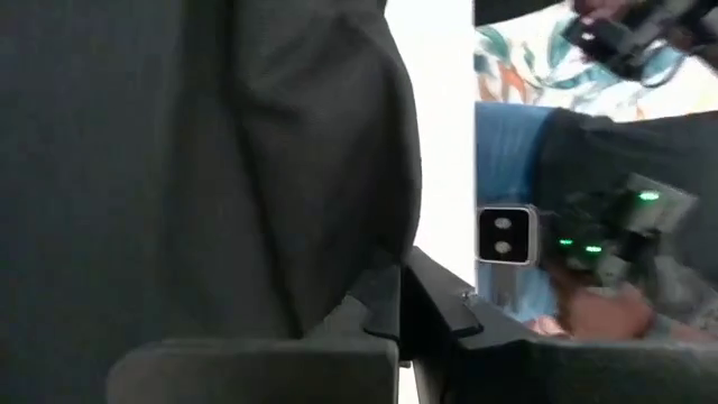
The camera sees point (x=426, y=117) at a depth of 20 centimeters.
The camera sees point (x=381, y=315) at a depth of 6 centimeters.
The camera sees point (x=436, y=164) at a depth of 21 centimeters.
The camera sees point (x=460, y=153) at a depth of 24 centimeters.
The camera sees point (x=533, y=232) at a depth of 27 centimeters.
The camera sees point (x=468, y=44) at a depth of 24 centimeters.
